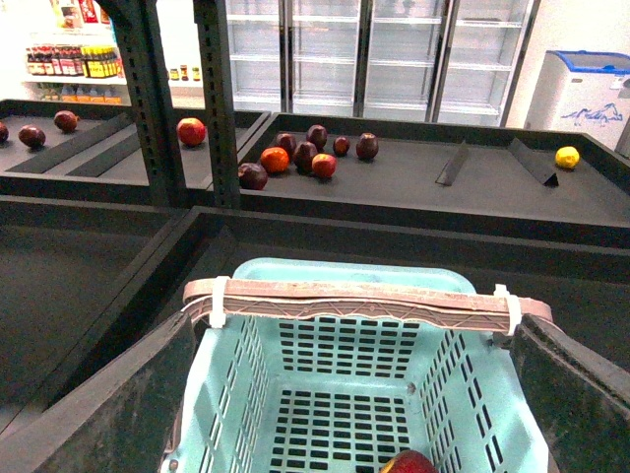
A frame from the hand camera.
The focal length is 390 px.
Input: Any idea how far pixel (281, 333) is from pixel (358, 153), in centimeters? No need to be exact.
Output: roughly 95 centimeters
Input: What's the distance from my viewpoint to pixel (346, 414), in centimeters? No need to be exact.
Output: roughly 53 centimeters
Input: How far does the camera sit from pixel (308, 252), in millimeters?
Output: roughly 857 millimeters
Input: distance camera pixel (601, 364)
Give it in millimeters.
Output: roughly 75 millimeters
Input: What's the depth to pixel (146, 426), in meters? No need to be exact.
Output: roughly 0.08 meters
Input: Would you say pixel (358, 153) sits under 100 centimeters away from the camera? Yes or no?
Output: no
